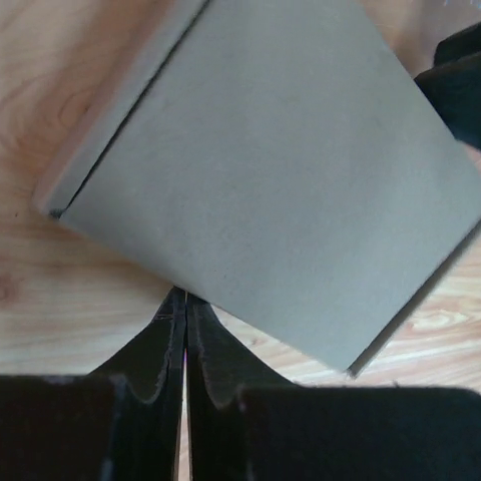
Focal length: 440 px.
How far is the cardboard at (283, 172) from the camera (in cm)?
11.4
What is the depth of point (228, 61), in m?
0.099
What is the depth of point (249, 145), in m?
0.109
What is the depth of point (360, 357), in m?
0.158
